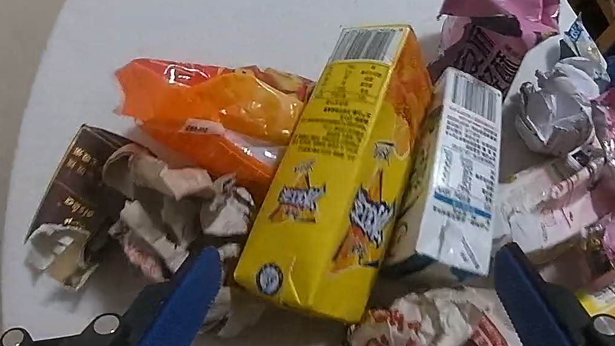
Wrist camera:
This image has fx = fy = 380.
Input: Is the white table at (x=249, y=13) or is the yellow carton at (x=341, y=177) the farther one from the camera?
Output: The white table.
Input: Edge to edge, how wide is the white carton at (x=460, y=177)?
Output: 1.7 inches.
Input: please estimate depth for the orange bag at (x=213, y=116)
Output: 5.7 inches.
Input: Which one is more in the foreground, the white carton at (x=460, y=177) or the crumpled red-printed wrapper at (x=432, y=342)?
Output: The crumpled red-printed wrapper.
